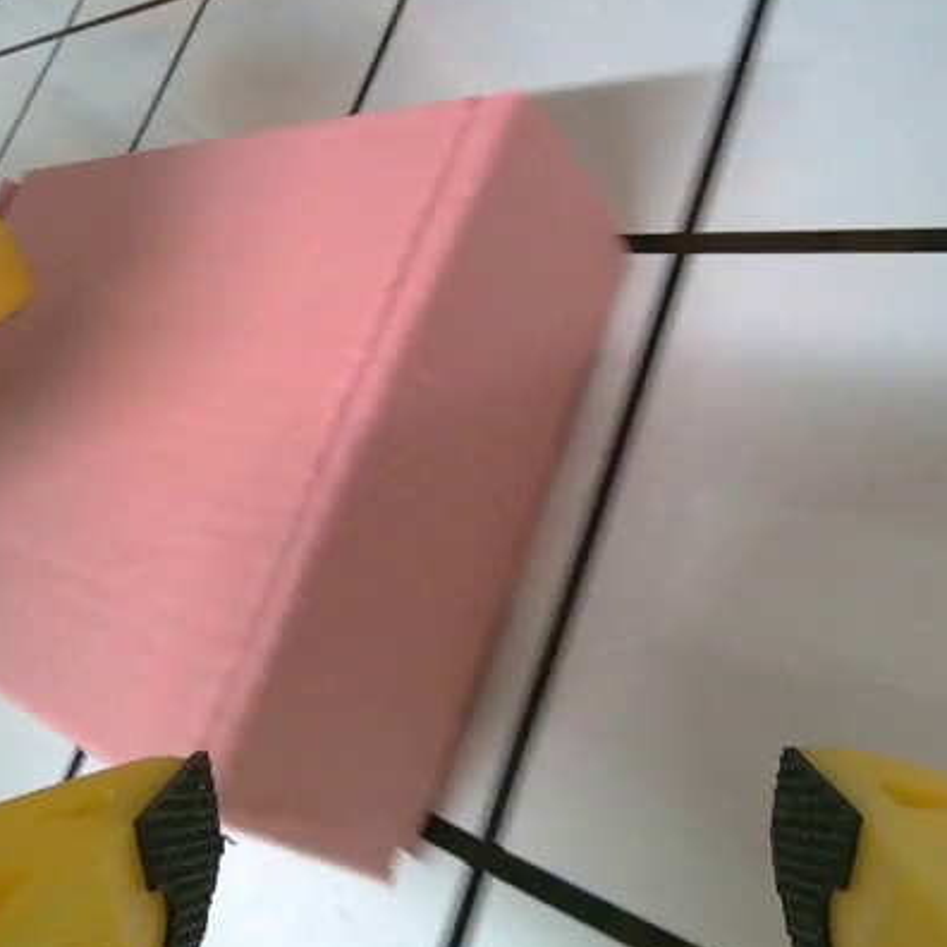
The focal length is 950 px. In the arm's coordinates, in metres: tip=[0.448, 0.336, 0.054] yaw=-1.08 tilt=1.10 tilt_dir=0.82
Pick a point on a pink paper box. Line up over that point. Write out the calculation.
Pink paper box: at (216, 505)
Spot straight below the gripper: (657, 851)
Offset right in the image ~ -0.040 m
Offset up in the image ~ 0.043 m
Image right, in the arm's axes = (cos(yaw), sin(yaw)) = (cos(-1.08), sin(-1.08)) = (0.471, -0.882)
Image up, in the arm's axes = (-sin(yaw), cos(yaw)) = (0.882, 0.471)
Move = offset right * image right + offset up * image up = -0.040 * (0.471, -0.882) + 0.043 * (0.882, 0.471) = (0.019, 0.056) m
Goal = tip + move = (0.448, 0.336) + (0.019, 0.056) = (0.467, 0.392) m
Distance to move = sqrt(0.019**2 + 0.056**2) = 0.059 m
Lined up already (within 0.02 m)? 0.059 >= 0.02, so no
